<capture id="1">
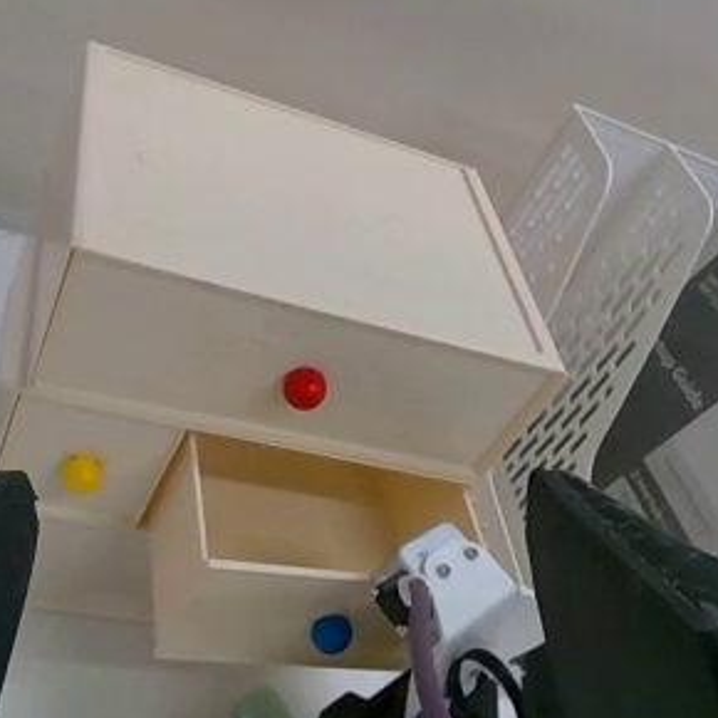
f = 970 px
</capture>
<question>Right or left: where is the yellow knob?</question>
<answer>left</answer>
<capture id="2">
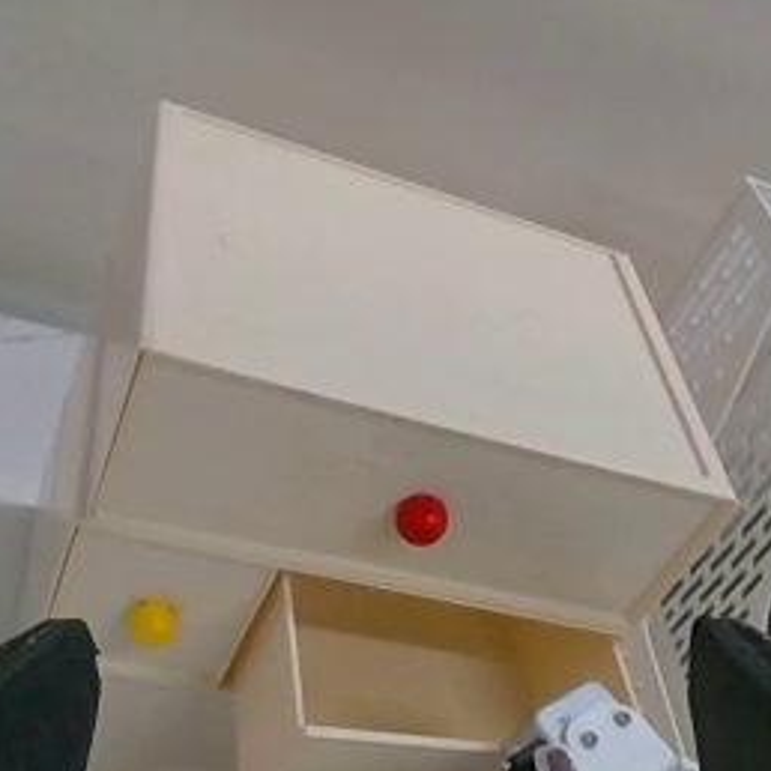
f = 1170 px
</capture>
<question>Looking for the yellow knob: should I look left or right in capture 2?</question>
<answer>left</answer>
